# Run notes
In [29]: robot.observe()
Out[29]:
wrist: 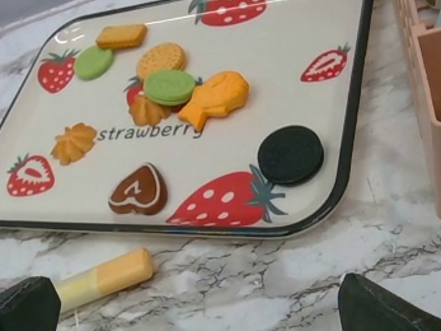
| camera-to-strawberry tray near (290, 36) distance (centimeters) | 42.2 |
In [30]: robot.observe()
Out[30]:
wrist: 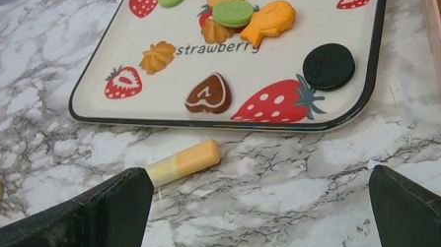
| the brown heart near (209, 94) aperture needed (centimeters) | 4.4 |
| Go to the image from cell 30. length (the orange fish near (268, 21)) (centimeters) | 6.2 |
